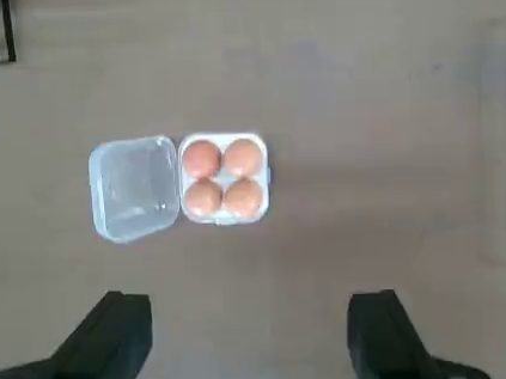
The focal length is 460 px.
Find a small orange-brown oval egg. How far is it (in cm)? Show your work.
Pixel: (243, 201)
Opposite edges: (232, 213), (255, 183)
Span in the image = √((255 − 232)² + (213 − 183)²) = 38 px
True span ≈ 4.3 cm
Depth = focal length × true span / span in the image = 460 × 4.3 / 38 = 52.1 cm
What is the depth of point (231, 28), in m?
0.537
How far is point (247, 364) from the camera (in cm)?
59.2
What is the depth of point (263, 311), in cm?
58.2
